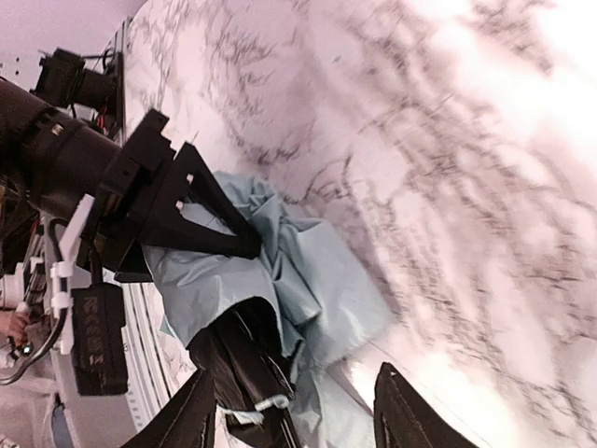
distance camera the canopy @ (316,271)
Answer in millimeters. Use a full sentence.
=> Judging by eye, the canopy @ (316,271) is 172 mm from the camera.
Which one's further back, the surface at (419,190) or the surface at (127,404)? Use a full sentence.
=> Given the surface at (419,190) and the surface at (127,404), the farther one from the lens is the surface at (127,404).
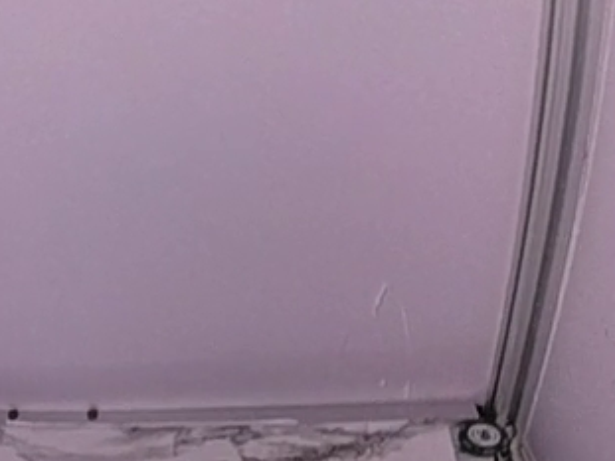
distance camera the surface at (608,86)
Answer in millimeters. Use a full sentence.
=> Judging by eye, the surface at (608,86) is 390 mm from the camera.
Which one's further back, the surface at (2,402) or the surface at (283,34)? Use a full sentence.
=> Given the surface at (2,402) and the surface at (283,34), the farther one from the lens is the surface at (2,402).
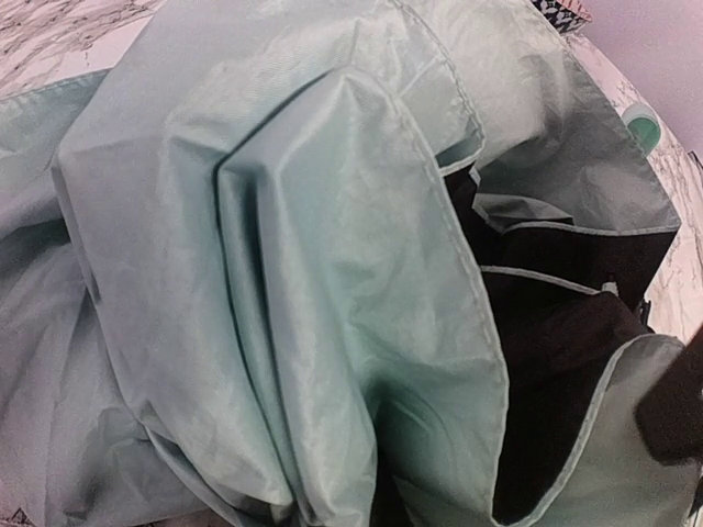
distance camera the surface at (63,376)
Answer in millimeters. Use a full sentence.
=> Judging by eye, the surface at (63,376) is 89 mm from the camera.
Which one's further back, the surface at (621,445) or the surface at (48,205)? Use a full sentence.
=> Given the surface at (621,445) and the surface at (48,205), the farther one from the lens is the surface at (48,205).
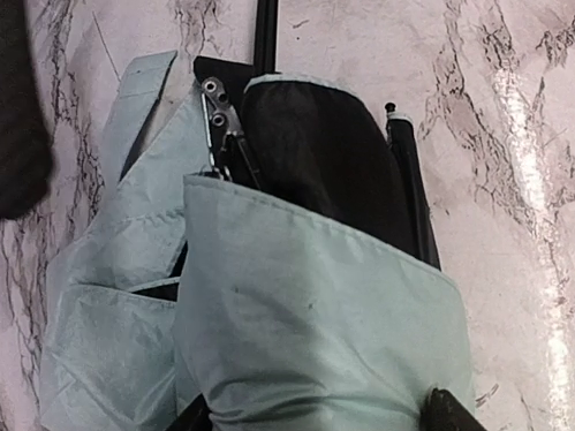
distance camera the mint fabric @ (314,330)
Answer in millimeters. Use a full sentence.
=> Judging by eye, the mint fabric @ (314,330) is 70 mm from the camera.
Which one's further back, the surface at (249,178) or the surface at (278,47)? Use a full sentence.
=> Given the surface at (249,178) and the surface at (278,47), the farther one from the lens is the surface at (278,47).
